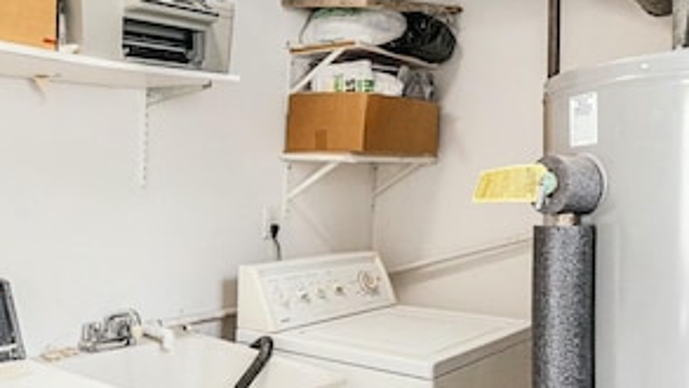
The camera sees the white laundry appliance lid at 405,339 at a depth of 6.2 ft.
